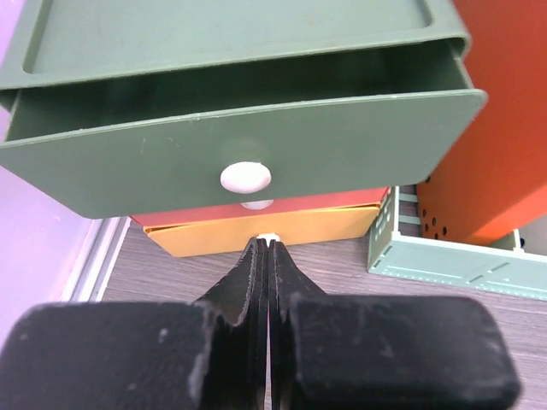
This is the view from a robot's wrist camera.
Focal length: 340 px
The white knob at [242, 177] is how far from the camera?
5.5in
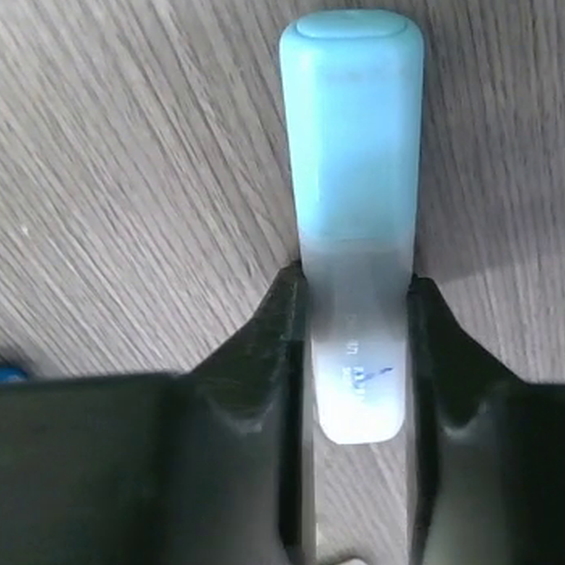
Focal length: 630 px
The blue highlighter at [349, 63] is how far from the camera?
4.0in
